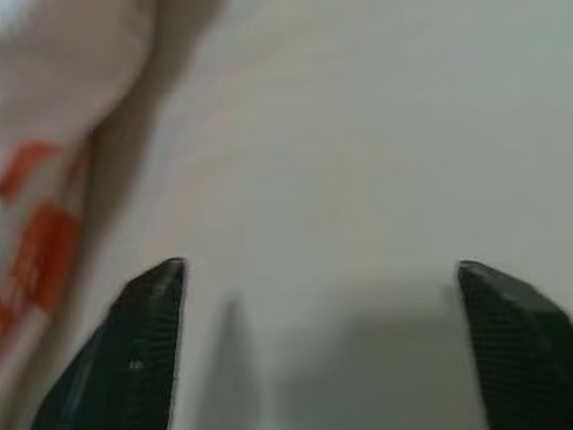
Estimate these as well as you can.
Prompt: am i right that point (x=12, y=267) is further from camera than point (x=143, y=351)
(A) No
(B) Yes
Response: (B) Yes

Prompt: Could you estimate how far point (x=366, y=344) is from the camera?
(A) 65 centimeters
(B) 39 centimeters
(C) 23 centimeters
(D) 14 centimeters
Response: (D) 14 centimeters

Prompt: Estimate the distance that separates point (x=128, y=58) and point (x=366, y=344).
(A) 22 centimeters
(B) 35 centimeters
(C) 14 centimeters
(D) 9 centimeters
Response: (C) 14 centimeters

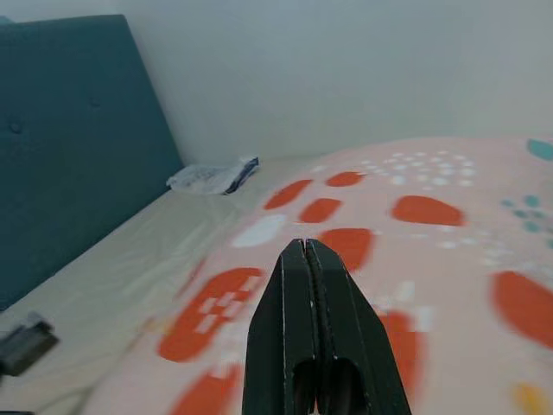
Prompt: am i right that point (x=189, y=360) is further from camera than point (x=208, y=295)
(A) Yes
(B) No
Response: (B) No

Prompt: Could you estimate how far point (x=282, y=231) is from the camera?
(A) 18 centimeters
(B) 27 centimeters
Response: (B) 27 centimeters

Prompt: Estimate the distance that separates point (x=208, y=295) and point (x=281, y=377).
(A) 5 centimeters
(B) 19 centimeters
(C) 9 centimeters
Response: (B) 19 centimeters

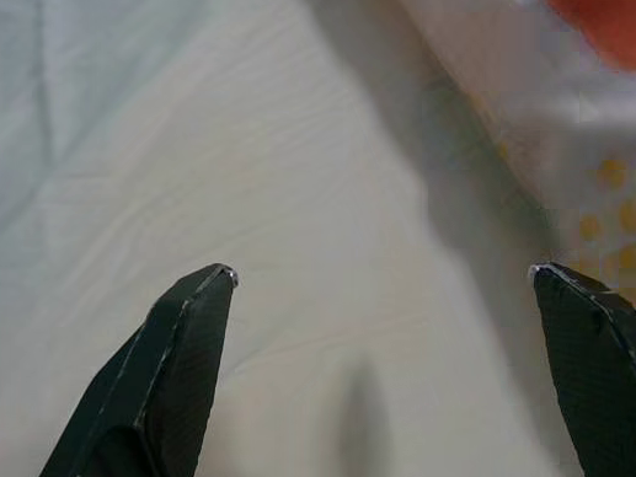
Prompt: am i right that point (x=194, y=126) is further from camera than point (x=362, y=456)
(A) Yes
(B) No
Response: (A) Yes

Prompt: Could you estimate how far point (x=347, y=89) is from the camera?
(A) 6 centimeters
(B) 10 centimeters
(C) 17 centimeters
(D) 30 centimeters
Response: (D) 30 centimeters

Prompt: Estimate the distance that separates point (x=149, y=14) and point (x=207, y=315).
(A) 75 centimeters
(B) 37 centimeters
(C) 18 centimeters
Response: (B) 37 centimeters

